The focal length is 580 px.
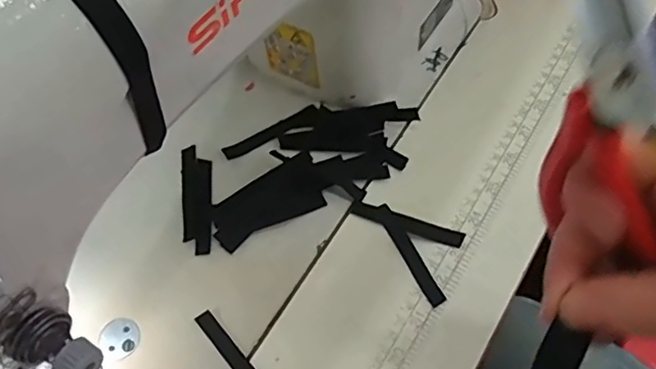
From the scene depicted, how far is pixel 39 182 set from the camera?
19.5 cm

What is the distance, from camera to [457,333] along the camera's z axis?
1.101 ft

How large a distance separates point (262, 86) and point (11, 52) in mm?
269

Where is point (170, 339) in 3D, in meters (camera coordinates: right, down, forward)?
(-0.094, 0.093, 0.346)

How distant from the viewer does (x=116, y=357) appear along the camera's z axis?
34.2 centimetres

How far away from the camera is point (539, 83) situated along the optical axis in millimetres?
420

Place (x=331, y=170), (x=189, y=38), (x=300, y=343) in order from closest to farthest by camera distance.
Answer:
(x=189, y=38) < (x=300, y=343) < (x=331, y=170)

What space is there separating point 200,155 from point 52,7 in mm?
234

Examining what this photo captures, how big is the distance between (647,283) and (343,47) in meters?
0.237

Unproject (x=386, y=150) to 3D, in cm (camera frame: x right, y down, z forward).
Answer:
(4.0, -2.3, 39.4)

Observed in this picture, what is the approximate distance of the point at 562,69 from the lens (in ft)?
1.375

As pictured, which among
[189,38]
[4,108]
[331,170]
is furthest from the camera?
[331,170]

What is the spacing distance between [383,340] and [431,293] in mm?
41

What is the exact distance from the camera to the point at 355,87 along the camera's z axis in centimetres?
40.1

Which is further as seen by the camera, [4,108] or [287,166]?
[287,166]

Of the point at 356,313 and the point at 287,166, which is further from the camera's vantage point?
the point at 287,166

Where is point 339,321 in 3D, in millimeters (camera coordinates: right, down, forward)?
(7, 82, 347)

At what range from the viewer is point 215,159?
0.402 metres

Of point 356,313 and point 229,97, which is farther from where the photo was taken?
point 229,97

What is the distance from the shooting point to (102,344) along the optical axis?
1.129 ft

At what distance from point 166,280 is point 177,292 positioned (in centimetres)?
1.1

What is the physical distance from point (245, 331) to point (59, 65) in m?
0.212

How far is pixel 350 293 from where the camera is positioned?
1.165ft
